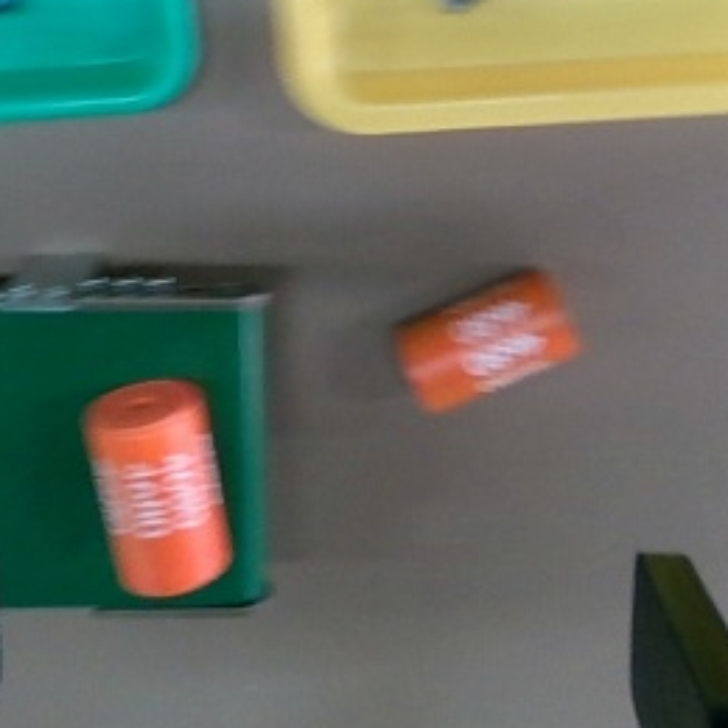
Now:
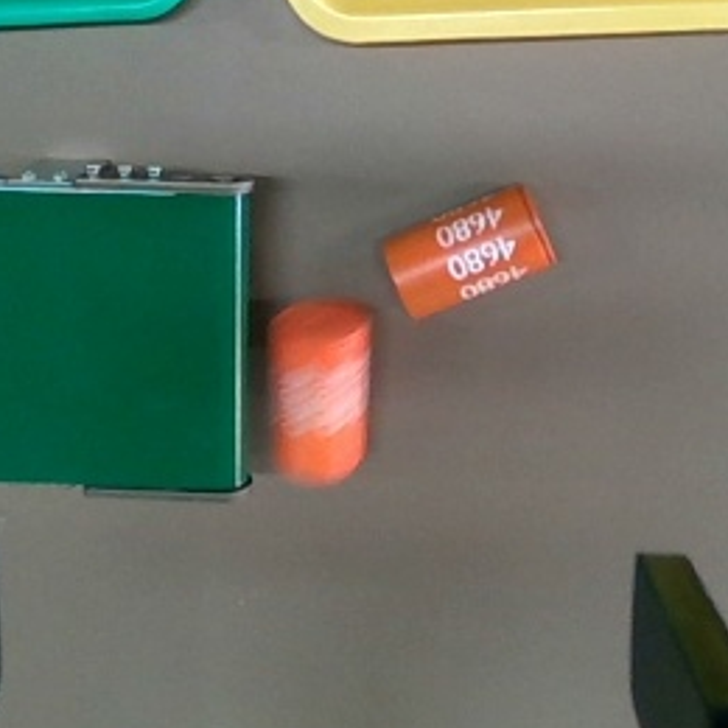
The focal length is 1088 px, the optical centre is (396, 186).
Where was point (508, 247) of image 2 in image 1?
[531, 342]
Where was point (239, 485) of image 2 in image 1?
[258, 598]
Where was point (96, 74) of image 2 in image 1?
[84, 167]
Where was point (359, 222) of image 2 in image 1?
[370, 312]
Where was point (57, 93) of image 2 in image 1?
[41, 188]
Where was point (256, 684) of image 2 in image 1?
out of view
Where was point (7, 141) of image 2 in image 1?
out of view
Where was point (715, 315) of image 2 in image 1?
out of view
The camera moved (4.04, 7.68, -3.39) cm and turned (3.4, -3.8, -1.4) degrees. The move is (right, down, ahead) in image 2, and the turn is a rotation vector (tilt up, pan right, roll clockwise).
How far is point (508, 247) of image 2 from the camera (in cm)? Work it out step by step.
In image 1: (531, 342)
Lens distortion: small
With the camera's turn undone = (531, 342) rotated by (-3.4, 3.8, 1.4) degrees = (602, 415)
Disparity in y = 415 - 247 = 168 px
Pixels from centre = 415 - 186 = 229 px
Depth = (focal length * move down - pixels from centre * move ahead) / disparity = (1088 * 7.68 - 229 * (-3.39)) / 168 = (8355.84 - (-776.31)) / 168 = 9132.15 / 168 = 54.4 cm
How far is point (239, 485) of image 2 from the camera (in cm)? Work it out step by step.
In image 1: (258, 598)
Lens distortion: small
With the camera's turn undone = (258, 598) rotated by (-3.4, 3.8, 1.4) degrees = (317, 668)
Disparity in y = 668 - 485 = 183 px
Pixels from centre = 668 - 186 = 482 px
Depth = (focal length * move down - pixels from centre * move ahead) / disparity = (1088 * 7.68 - 482 * (-3.39)) / 183 = (8355.84 - (-1633.98)) / 183 = 9989.82 / 183 = 54.6 cm
